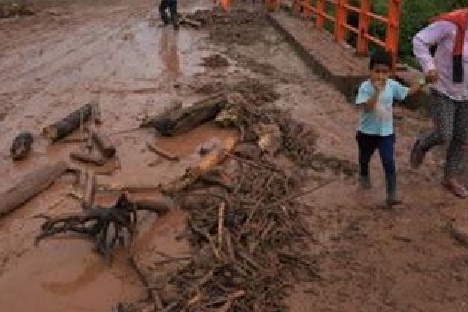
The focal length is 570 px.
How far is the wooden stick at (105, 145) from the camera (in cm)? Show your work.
Endpoints: (92, 131), (113, 156)
Real size ≈ 32.8 cm
Size in pixels = √((113 - 92)² + (156 - 131)²) = 33 px
Depth = focal length × real size / size in pixels = 570 × 32.8 / 33 = 566.5 cm
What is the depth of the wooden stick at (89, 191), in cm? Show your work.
Endpoints: (92, 170), (87, 208)
Real size ≈ 32.1 cm
Size in pixels = √((92 - 87)² + (208 - 170)²) = 38 px
Depth = focal length × real size / size in pixels = 570 × 32.1 / 38 = 481.5 cm
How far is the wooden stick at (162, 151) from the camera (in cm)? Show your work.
Endpoints: (146, 144), (178, 160)
Real size ≈ 36.6 cm
Size in pixels = √((178 - 146)² + (160 - 144)²) = 36 px
Depth = focal length × real size / size in pixels = 570 × 36.6 / 36 = 579.5 cm
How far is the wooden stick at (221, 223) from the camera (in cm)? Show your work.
Endpoints: (222, 201), (219, 245)
Real size ≈ 32.0 cm
Size in pixels = √((222 - 219)² + (245 - 201)²) = 44 px
Depth = focal length × real size / size in pixels = 570 × 32.0 / 44 = 414.5 cm
